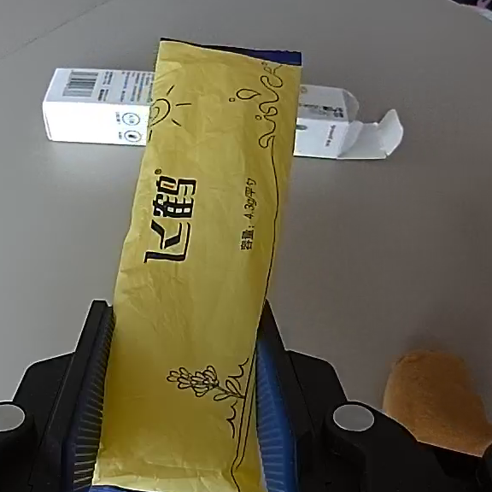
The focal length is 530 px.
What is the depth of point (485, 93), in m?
0.286
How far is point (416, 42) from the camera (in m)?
0.317
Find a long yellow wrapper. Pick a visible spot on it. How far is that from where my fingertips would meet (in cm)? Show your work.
Where the fingertips would meet: pixel (182, 339), depth ≈ 13.1 cm
Long yellow wrapper: pixel (196, 260), depth ≈ 11.8 cm
Forward = object depth - fingertip depth = 11.8 - 13.1 = -1.3 cm
Right of the fingertips ≈ 0.3 cm
Down from the fingertips ≈ -2.1 cm
Straight-line distance = √(forward² + right² + down²) = √((-1.3)² + 0.3² + (-2.1)²) = 2.5 cm
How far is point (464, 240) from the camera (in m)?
0.217
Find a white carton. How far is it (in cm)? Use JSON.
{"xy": [87, 106], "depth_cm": 23.2}
